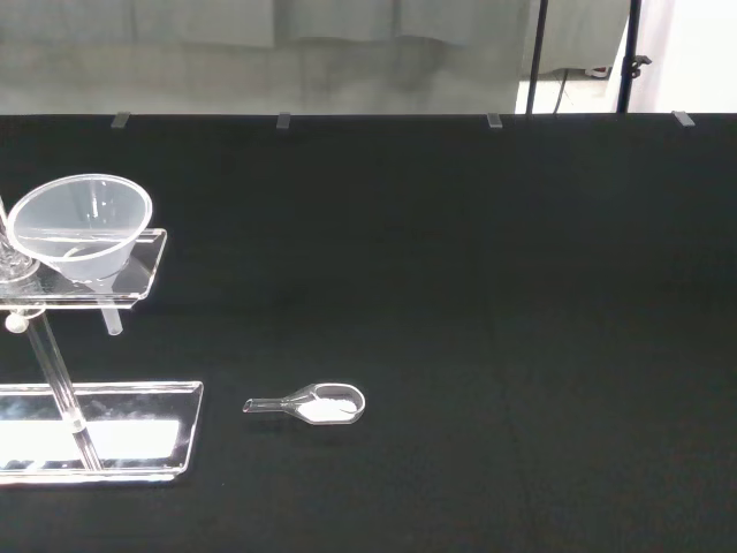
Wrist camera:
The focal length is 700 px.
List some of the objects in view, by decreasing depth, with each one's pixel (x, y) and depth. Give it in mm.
1. black metal pole: [625, 89]; 1453 mm
2. grey curtain: [73, 55]; 1201 mm
3. clear plastic scoop: [316, 403]; 622 mm
4. clear acrylic stand: [58, 430]; 603 mm
5. clear plastic funnel: [86, 228]; 495 mm

